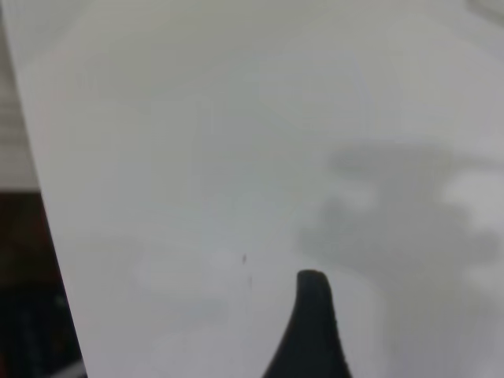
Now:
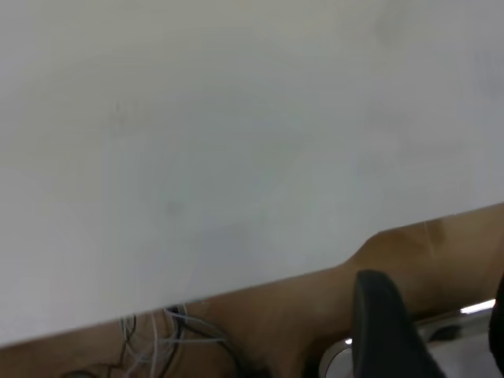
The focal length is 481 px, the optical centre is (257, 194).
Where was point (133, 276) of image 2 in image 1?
out of view
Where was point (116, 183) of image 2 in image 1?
[248, 367]
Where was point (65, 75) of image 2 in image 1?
[186, 248]
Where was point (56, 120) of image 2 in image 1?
[183, 296]
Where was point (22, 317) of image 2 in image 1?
out of view
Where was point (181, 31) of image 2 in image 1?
[301, 189]
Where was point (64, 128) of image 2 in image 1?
[192, 306]
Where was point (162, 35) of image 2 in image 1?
[280, 195]
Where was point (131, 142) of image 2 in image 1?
[258, 322]
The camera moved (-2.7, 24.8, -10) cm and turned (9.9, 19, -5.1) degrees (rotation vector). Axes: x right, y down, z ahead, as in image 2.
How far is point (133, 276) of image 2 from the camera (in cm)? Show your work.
Match in image 1: out of view, so can't triangulate
Estimated depth ≈ 48.8 cm
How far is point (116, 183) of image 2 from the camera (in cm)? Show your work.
Match in image 1: (248, 367)
Lens distortion: small
Corrected for the turn = (248, 367) rotated by (-9.9, -19, 5.1) degrees = (50, 477)
Parallax in y = 477 - 183 = 294 px
Pixels from centre = 477 - 194 = 283 px
Depth = (focal length × move down - pixels from centre × move ahead) / parallax = (481 × 24.8 - 283 × (-10)) / 294 = (11928.8 - (-2830)) / 294 = 14758.8 / 294 = 50.2 cm
